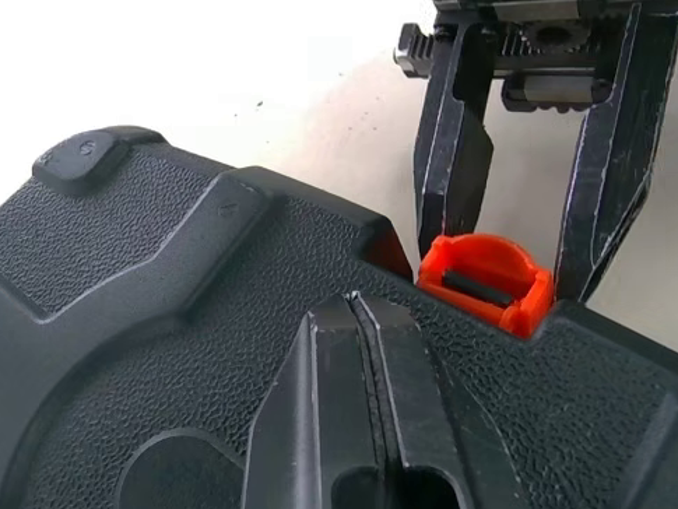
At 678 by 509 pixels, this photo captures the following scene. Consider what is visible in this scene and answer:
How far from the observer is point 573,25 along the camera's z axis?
5.28 inches

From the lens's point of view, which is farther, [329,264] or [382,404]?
[329,264]

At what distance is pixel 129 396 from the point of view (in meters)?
0.102

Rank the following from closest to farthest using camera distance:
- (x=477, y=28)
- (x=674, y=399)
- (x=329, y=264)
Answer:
(x=674, y=399)
(x=329, y=264)
(x=477, y=28)

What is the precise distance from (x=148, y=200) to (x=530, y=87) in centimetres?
10.4

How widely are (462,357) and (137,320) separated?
6.3cm

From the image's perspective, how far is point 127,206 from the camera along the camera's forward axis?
0.137 metres

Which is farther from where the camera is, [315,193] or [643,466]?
[315,193]

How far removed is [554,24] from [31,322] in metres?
0.138

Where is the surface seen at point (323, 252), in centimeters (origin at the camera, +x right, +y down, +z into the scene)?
(-0.3, 0.0, 11.5)

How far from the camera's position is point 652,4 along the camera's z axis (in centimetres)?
12.3

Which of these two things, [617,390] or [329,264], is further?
[329,264]

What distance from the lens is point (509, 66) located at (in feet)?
0.495

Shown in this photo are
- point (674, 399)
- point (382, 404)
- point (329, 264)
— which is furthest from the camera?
point (329, 264)

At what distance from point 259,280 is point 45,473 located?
0.054 meters

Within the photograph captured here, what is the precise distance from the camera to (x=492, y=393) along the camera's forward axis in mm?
93

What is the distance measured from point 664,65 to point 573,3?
0.023 m

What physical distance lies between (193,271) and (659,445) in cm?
8.9

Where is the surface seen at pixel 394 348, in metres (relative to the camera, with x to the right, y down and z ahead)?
(0.008, 0.013, 0.076)

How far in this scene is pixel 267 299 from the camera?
110mm

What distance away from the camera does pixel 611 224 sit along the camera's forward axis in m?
0.118

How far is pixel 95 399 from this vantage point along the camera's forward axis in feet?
0.336

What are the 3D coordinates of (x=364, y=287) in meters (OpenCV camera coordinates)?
(0.005, 0.007, 0.110)
